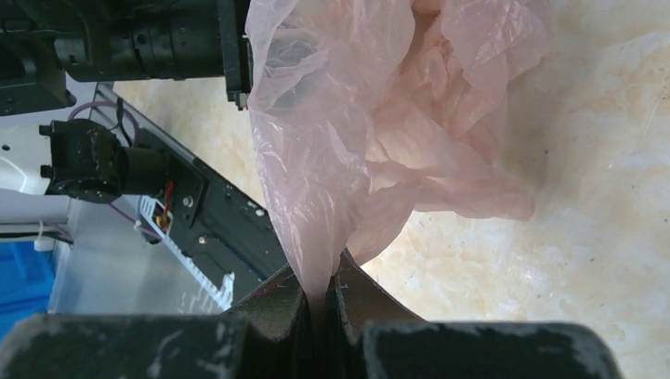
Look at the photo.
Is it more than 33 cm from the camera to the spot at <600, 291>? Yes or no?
no
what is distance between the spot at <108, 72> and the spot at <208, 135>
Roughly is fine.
roughly 23 cm
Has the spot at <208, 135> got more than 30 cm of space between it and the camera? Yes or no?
yes
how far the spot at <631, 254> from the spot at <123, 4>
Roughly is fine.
roughly 34 cm
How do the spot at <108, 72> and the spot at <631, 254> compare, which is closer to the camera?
the spot at <631, 254>
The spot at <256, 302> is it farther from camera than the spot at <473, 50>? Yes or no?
no
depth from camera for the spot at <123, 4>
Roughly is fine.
roughly 24 cm
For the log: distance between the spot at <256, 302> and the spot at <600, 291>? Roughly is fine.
roughly 24 cm
